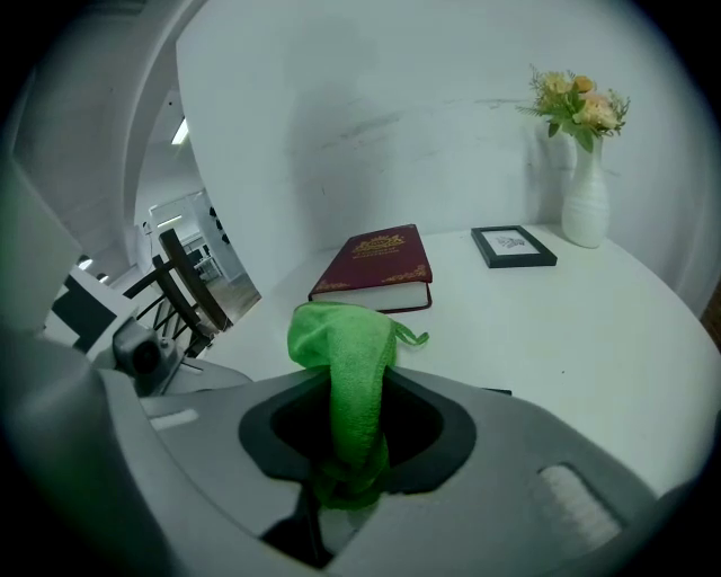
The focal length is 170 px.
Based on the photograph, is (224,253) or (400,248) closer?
(400,248)

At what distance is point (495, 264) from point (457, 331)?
0.138 metres

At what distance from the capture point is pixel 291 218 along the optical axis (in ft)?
1.572

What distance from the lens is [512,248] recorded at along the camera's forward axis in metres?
0.221

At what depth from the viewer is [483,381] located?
0.107 m

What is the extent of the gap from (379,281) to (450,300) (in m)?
0.092

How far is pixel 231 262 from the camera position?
3.536 m

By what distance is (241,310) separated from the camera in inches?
88.57

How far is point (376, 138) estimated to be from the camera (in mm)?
303

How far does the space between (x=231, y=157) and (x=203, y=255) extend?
464.0 centimetres

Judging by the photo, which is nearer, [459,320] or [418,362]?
[418,362]

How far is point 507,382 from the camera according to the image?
98 millimetres

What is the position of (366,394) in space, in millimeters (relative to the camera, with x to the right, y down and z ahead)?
(4, 59, 83)

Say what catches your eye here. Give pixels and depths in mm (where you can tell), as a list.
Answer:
- maroon book (379, 265): 228 mm
- white worktop (587, 328)
- bright green cloth (344, 338): 100 mm

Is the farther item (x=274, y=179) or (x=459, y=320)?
(x=274, y=179)

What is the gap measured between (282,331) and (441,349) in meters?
0.216

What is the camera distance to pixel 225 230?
604 millimetres

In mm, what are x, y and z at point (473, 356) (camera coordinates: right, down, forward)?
(100, 62, 128)
